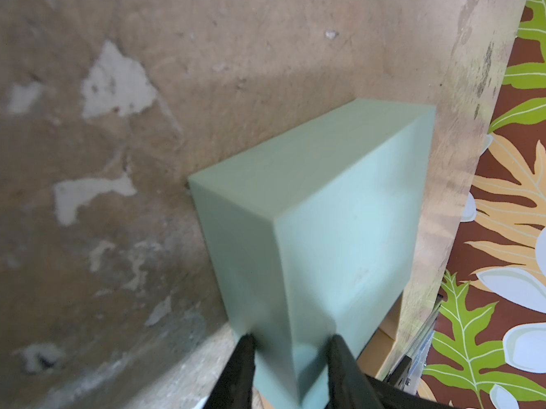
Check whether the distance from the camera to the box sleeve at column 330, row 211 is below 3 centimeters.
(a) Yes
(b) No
b
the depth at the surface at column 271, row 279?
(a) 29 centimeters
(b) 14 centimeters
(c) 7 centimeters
c
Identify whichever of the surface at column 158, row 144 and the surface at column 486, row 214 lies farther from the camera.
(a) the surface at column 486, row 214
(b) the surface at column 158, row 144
a
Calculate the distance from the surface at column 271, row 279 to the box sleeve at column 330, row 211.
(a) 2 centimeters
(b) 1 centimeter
a
